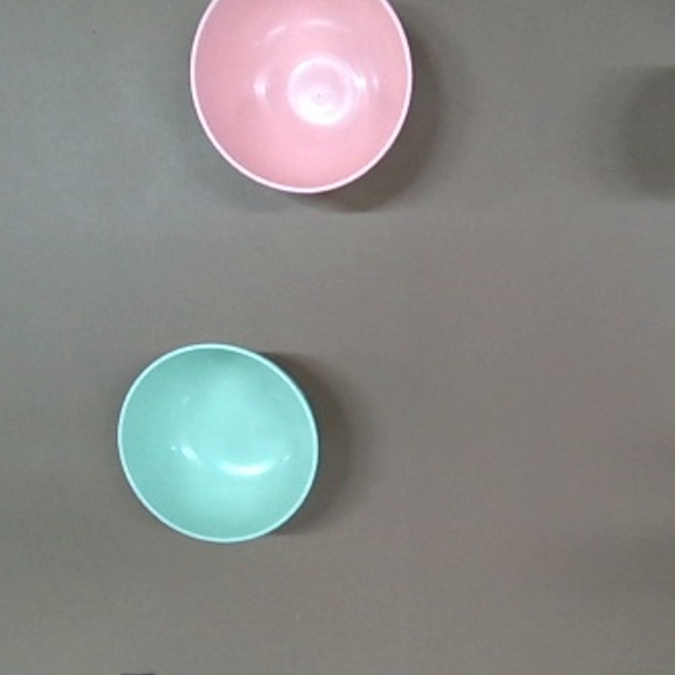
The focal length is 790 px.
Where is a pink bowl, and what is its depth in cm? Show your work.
Pixel: (301, 59)
Edge pixels: (191, 73), (410, 73)
Apparent span = 410 - 191 = 219 px
Actual span ~ 13.5 cm
Distance from the camera = focal length * actual span / apparent span = 790 * 13.5 / 219 = 48.7 cm
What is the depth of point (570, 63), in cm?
51.2
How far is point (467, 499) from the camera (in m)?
0.57
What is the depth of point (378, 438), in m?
0.57
